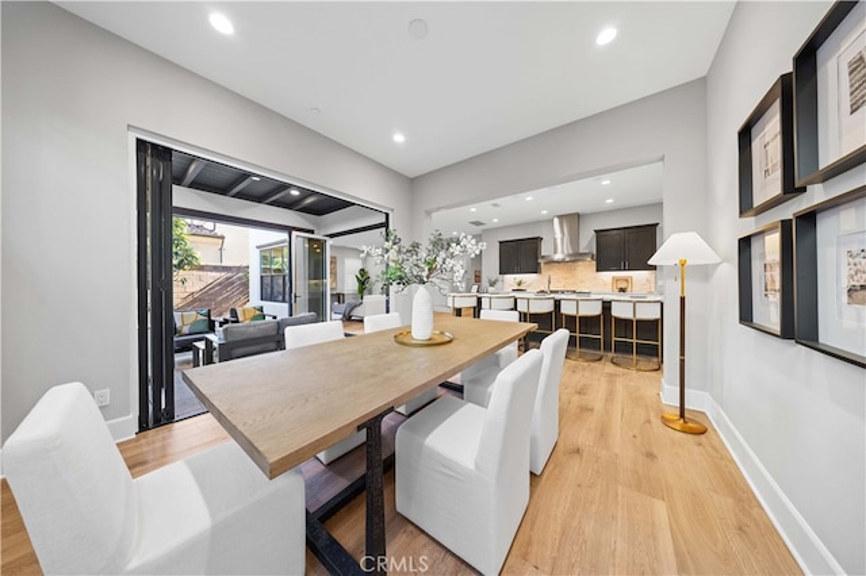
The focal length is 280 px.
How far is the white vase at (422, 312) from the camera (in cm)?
184.5
